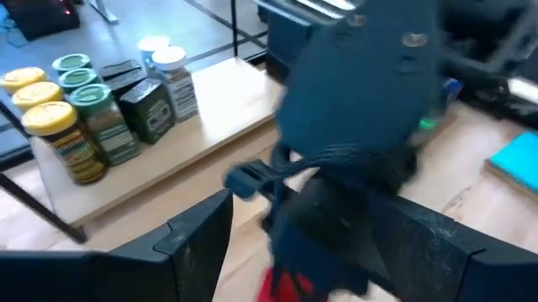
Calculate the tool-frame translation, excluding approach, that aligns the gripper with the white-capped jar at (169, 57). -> 15.7 centimetres to the left, 5.2 centimetres up.
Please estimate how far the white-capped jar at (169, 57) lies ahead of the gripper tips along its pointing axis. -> 31.5 centimetres.
